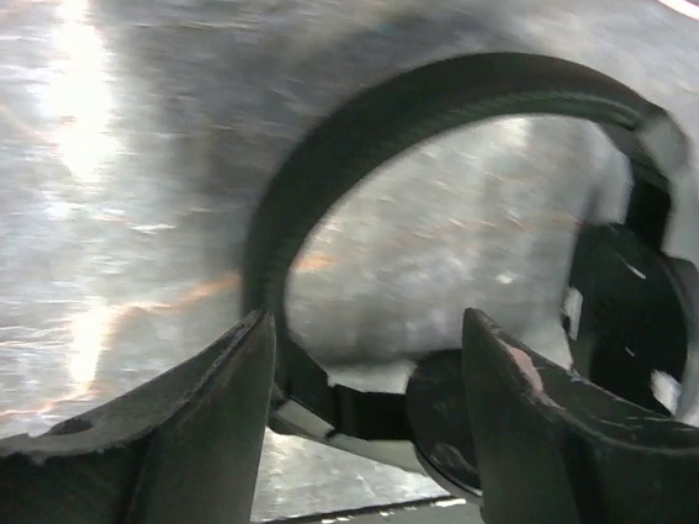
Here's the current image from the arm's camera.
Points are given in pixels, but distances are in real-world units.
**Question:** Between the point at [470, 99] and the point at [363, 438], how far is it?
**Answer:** approx. 5.2 in

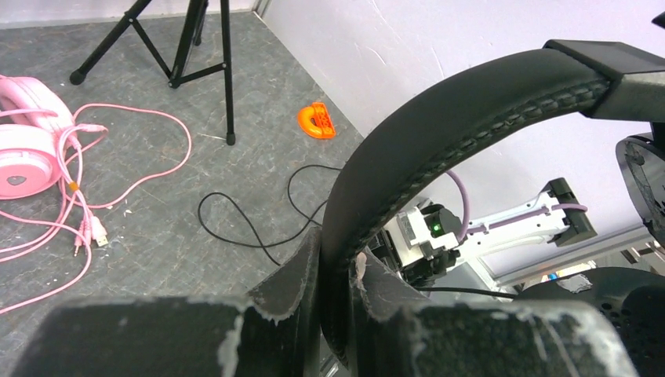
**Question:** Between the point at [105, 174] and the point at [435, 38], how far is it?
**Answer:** approx. 27.4 in

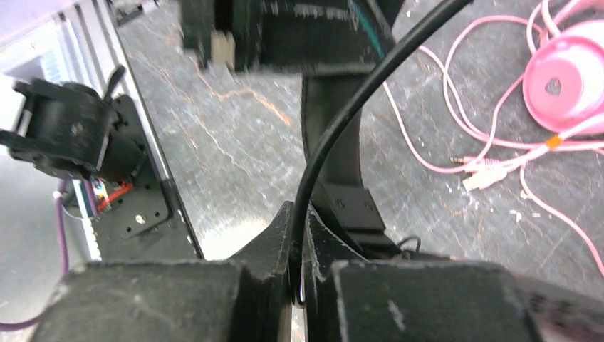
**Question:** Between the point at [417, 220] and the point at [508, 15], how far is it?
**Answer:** approx. 11.4 in

